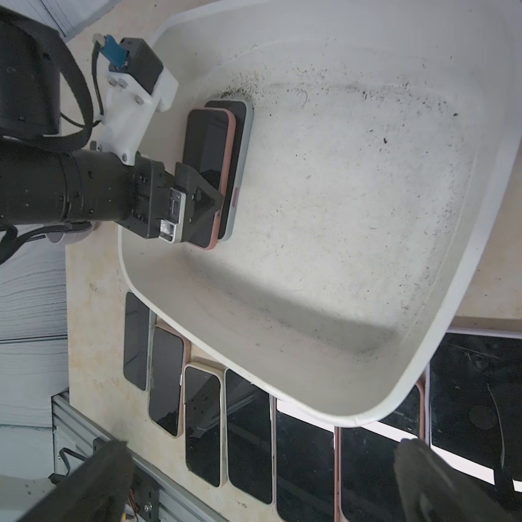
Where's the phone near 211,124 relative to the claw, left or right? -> left
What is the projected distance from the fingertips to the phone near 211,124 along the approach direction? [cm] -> about 32.1 cm
